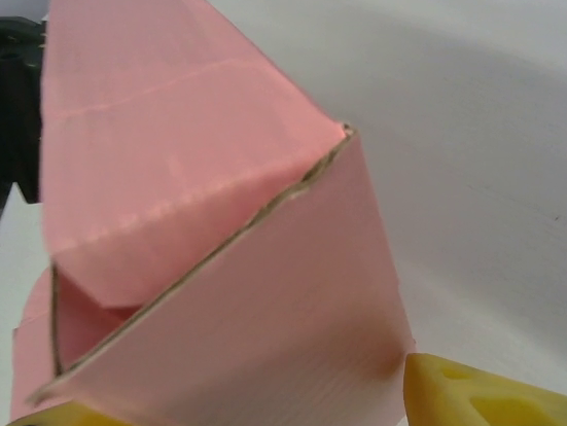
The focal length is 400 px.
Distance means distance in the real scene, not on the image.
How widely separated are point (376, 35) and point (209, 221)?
32.6cm

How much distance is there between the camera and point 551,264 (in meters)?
0.23

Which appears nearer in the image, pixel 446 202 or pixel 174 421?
pixel 174 421

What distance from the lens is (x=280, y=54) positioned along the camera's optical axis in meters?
0.36

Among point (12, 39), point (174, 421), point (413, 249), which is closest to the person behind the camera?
point (174, 421)

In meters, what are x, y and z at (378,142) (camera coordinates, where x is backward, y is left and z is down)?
(-0.294, -0.070, -0.052)

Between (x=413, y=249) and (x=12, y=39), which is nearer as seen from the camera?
(x=12, y=39)

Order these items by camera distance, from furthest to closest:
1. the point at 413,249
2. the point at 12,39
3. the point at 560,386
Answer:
the point at 413,249, the point at 560,386, the point at 12,39

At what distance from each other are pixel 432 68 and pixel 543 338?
7.96 inches

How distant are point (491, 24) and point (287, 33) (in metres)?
0.17

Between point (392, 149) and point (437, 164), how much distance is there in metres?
0.03

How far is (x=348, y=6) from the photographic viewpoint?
1.170 feet

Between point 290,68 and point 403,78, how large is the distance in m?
0.10

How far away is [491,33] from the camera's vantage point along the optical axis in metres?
0.30

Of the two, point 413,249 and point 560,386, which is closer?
point 560,386

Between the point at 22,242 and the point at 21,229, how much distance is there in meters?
0.01

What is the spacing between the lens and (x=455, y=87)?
289 mm

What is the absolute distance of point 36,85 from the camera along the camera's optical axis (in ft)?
0.45

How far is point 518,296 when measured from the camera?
0.22m

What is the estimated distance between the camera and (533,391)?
0.07 meters

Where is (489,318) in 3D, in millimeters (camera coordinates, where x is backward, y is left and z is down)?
(-226, -119, 61)

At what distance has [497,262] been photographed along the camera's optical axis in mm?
235

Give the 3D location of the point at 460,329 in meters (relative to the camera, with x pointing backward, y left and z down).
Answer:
(-0.229, -0.103, 0.068)
